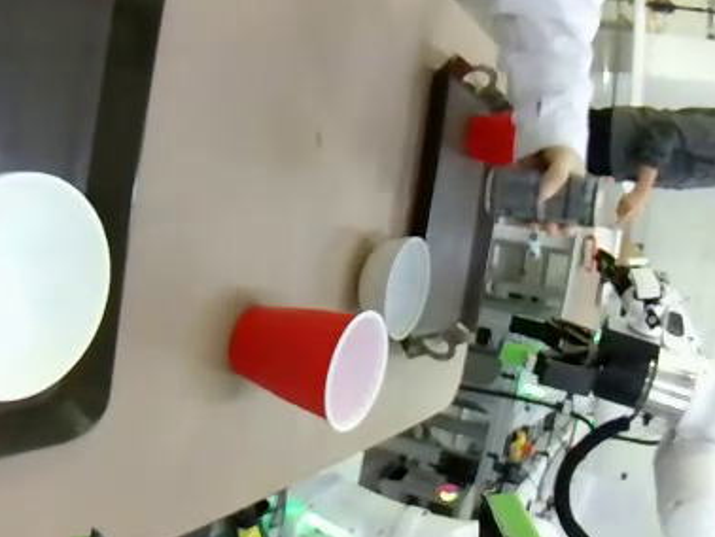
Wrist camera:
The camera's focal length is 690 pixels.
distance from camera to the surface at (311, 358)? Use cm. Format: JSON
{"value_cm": 59.1}

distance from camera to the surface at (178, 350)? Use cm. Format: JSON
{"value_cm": 58.7}

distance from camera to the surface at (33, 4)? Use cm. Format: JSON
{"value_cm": 35.3}

